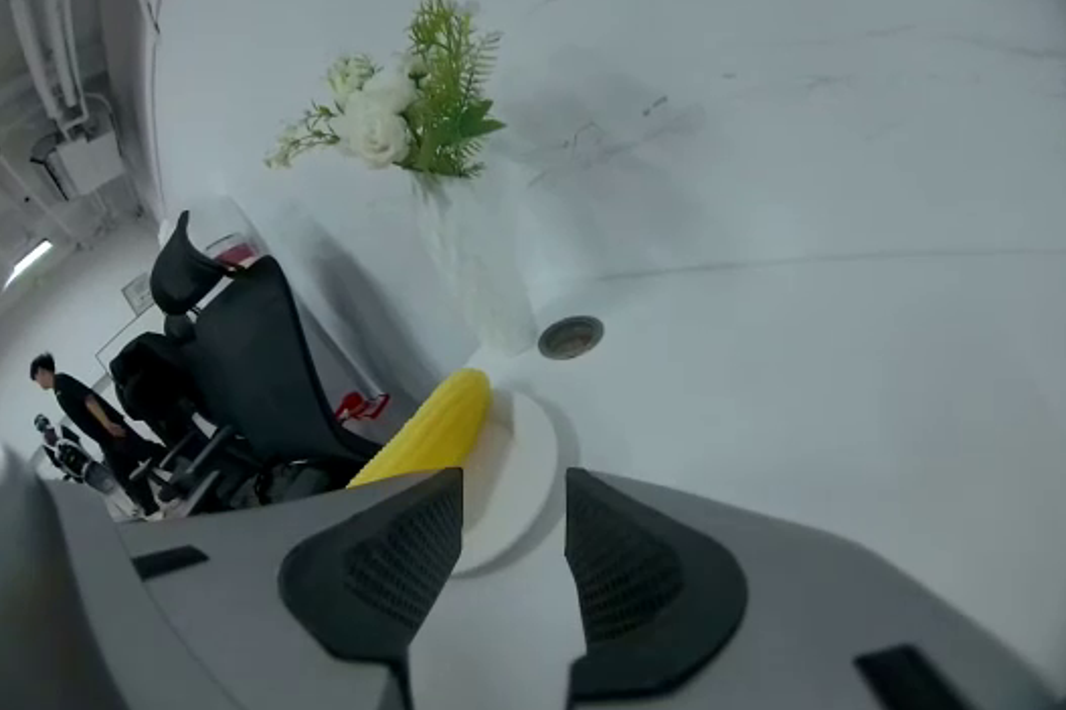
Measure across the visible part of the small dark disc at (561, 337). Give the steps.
Real span ≈ 6.7 cm
Edge pixels: (539, 337), (601, 337)
Apparent span = 601 − 539 = 62 px
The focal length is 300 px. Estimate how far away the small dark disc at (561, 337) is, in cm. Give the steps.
Distance from the camera = focal length × real span / apparent span = 300 × 6.7 / 62 = 32.4 cm
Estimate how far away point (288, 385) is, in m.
0.65
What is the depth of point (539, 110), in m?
0.30
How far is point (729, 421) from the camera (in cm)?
16.9
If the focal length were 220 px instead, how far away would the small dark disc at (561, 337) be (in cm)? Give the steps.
Distance from the camera = focal length × real span / apparent span = 220 × 6.7 / 62 = 23.8 cm
